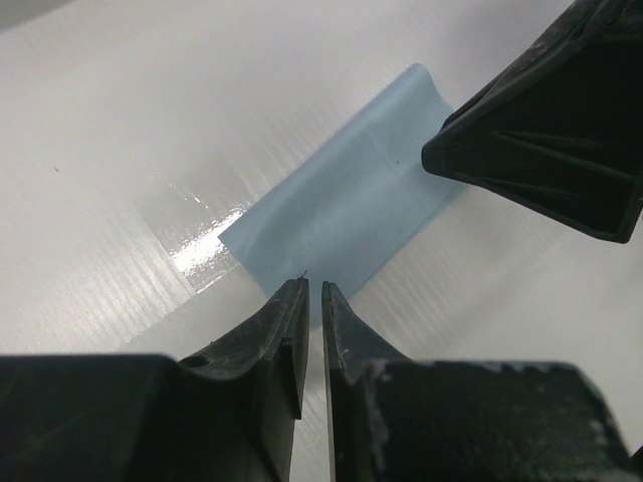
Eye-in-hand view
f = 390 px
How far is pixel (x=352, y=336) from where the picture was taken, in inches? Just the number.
3.5
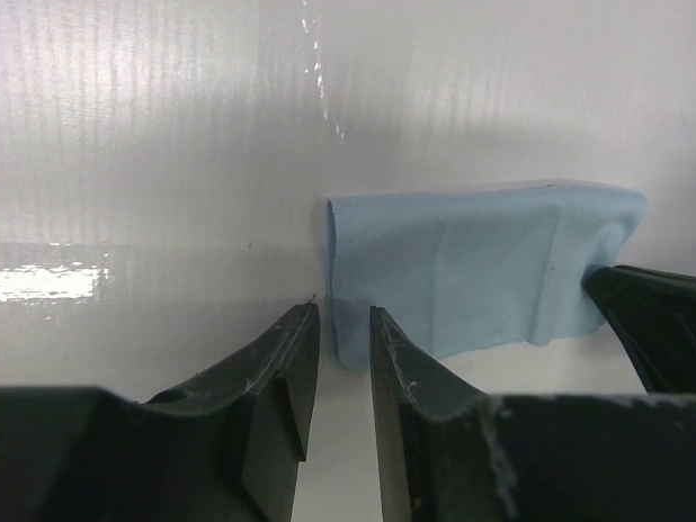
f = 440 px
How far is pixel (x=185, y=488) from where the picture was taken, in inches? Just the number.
2.0
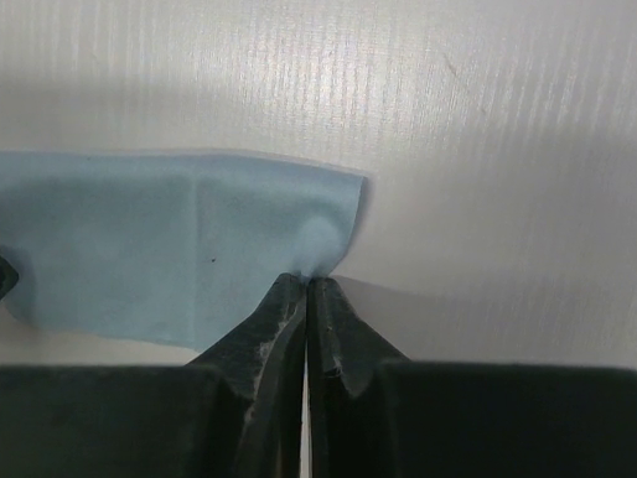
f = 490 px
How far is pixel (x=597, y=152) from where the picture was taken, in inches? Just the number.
5.0
